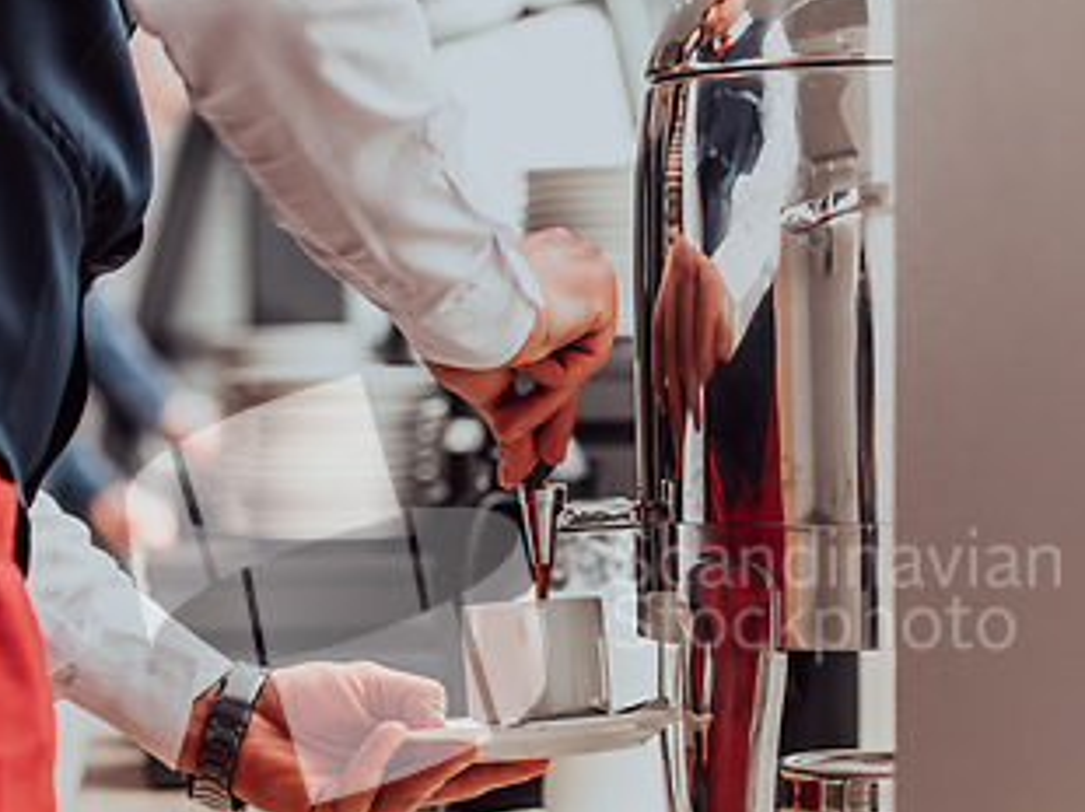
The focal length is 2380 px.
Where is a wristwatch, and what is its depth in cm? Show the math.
Position in the image: (225, 736)
Edges: (208, 806), (246, 666)
Apparent size = sqrt((246 - 208)**2 + (806 - 666)**2) = 145 px
Physical size ~ 8.3 cm
Distance from the camera = focal length * physical size / apparent size = 2380 * 8.3 / 145 = 136.2 cm
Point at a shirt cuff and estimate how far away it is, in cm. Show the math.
Position in the image: (481, 316)
Edges: (421, 358), (533, 274)
Apparent size = sqrt((533 - 421)**2 + (358 - 274)**2) = 140 px
Physical size ~ 6.6 cm
Distance from the camera = focal length * physical size / apparent size = 2380 * 6.6 / 140 = 112.2 cm
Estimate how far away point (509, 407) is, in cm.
123.5
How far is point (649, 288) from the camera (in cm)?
122.8
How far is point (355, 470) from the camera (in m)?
1.435
